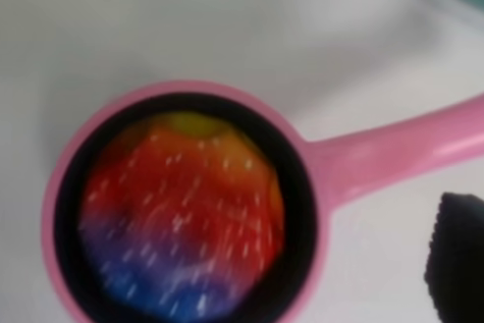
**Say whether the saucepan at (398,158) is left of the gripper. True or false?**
False

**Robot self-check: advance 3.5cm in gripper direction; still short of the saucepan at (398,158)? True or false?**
True

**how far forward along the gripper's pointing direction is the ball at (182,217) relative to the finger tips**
Roughly 0.040m

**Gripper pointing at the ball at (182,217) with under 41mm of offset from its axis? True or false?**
True

